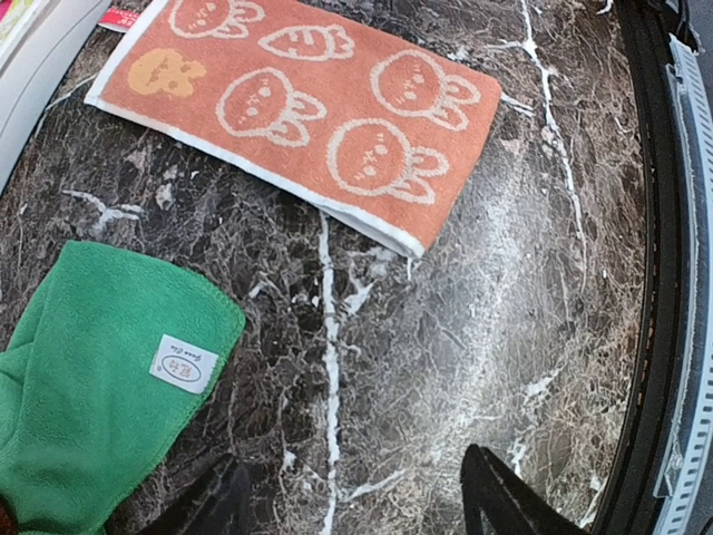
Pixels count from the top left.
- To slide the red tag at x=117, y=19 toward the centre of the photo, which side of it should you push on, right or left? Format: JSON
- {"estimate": "left"}
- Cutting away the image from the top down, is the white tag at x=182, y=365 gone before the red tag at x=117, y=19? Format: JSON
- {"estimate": "no"}
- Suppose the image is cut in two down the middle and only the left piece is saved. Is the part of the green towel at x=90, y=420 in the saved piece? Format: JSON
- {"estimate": "yes"}
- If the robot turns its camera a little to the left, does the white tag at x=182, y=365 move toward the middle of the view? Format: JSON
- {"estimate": "yes"}
